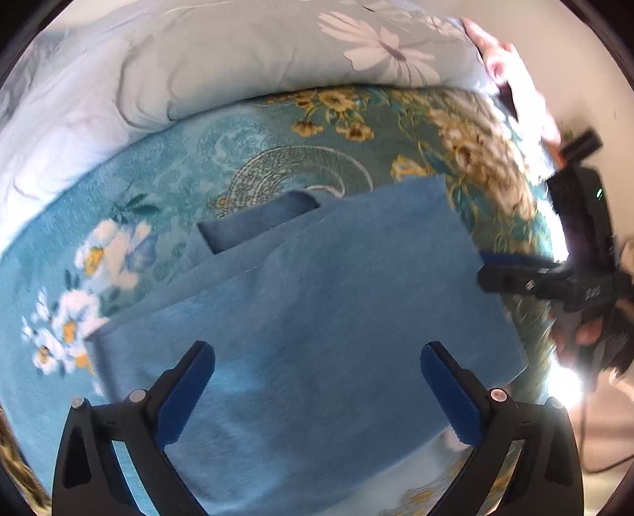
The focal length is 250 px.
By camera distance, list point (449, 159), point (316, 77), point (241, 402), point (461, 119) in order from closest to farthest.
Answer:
point (241, 402) < point (316, 77) < point (449, 159) < point (461, 119)

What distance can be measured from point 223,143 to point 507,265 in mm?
259

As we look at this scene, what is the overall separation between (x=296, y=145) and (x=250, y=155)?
0.046 metres

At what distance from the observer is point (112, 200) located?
0.174m

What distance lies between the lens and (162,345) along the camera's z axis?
13.4 centimetres

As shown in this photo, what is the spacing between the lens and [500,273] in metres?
0.125

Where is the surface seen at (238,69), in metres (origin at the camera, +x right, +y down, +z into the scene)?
(-0.082, -0.203, 0.193)

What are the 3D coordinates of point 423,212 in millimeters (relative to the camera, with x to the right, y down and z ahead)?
(88, -38, 187)

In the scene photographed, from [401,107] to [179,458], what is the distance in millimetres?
455

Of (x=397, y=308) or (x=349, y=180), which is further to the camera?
(x=349, y=180)

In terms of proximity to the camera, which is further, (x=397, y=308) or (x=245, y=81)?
(x=245, y=81)

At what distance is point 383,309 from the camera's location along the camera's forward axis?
167 millimetres

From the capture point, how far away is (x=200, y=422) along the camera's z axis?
133 millimetres

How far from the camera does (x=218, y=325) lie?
14.7cm

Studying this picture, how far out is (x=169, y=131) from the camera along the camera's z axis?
0.204 meters

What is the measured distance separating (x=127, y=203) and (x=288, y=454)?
25.7cm

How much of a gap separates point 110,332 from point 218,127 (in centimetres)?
21.5

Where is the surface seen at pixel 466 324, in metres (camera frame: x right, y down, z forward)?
(0.120, 0.052, 0.163)

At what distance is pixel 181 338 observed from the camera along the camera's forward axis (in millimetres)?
139

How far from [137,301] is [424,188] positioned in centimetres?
25.7

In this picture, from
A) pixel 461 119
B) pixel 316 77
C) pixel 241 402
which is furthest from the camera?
pixel 461 119

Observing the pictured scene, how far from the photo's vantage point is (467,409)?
60mm

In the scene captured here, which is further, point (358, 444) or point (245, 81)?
point (245, 81)
